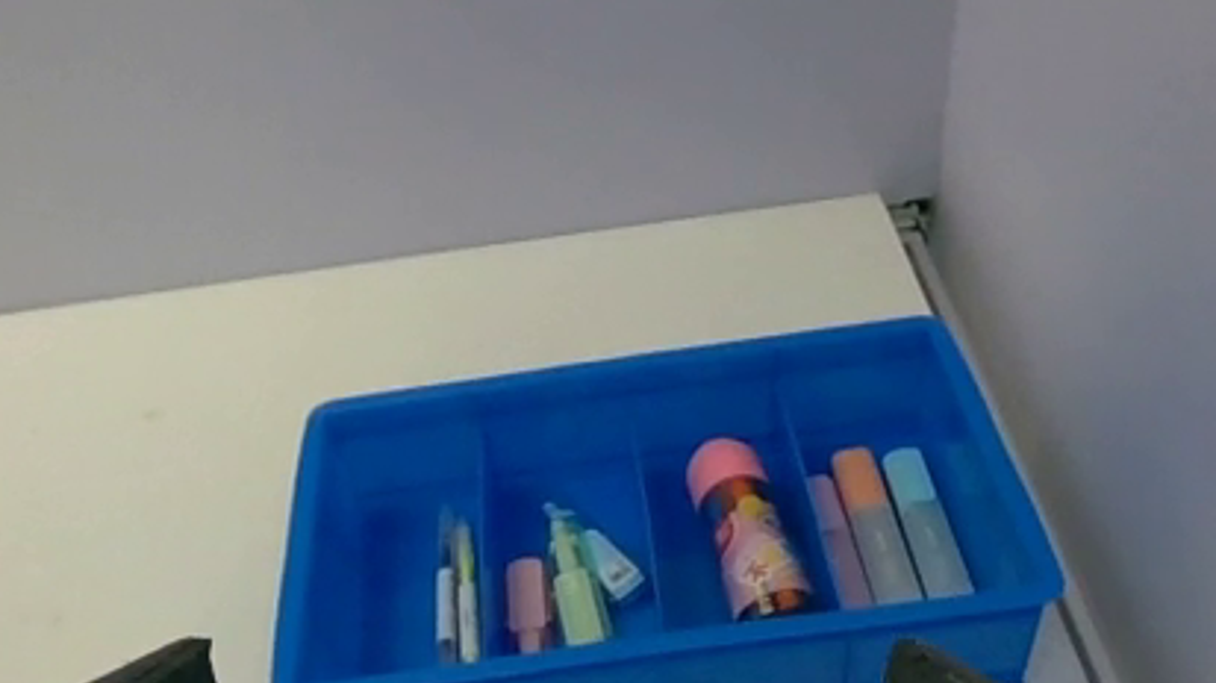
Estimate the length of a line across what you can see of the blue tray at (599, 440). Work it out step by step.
True size ≈ 34.8 cm
Edge pixels: (281, 603), (1028, 499)
Size in the image = √((1028 − 281)² + (603 − 499)²) = 754 px
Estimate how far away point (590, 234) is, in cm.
85.6
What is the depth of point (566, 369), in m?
0.62
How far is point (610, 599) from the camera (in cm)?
60.3
